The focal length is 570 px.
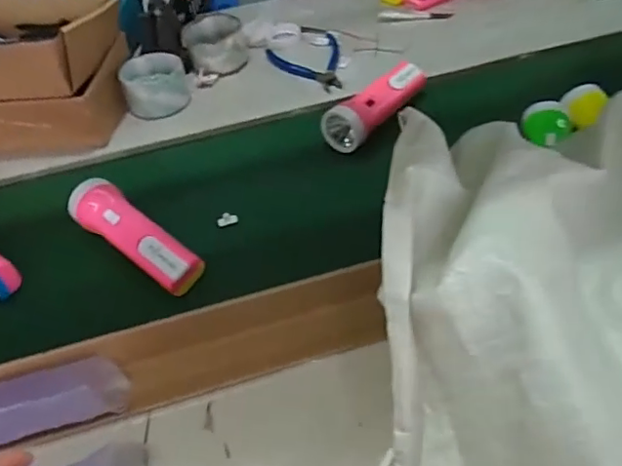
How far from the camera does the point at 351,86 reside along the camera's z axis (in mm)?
769

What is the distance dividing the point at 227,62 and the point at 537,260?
601 millimetres

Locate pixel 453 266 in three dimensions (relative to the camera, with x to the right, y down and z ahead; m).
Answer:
(0.084, 0.020, 0.338)

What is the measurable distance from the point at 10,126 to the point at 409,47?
0.557 m

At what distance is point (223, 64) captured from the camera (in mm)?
815

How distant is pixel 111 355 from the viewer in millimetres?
476

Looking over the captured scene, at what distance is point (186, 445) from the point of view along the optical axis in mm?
443

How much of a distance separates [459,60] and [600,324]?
0.532 meters

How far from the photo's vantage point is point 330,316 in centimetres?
51.0

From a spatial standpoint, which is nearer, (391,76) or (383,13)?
(391,76)

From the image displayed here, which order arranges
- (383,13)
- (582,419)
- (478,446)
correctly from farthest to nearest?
(383,13), (478,446), (582,419)

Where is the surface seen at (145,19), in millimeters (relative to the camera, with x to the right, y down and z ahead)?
(-243, -314, 839)

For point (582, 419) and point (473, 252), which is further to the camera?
point (473, 252)

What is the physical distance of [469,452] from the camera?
1.110 feet

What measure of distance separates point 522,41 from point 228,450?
2.237ft

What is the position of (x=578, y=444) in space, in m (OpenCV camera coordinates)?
(0.135, 0.107, 0.290)

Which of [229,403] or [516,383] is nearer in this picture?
[516,383]

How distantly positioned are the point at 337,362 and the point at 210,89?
482 millimetres

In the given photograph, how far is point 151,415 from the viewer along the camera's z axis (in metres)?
0.461

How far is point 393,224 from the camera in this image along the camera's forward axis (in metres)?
0.351

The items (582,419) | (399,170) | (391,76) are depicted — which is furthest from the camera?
(391,76)

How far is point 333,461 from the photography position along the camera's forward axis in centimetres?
43.0

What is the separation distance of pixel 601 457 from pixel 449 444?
9.0 centimetres
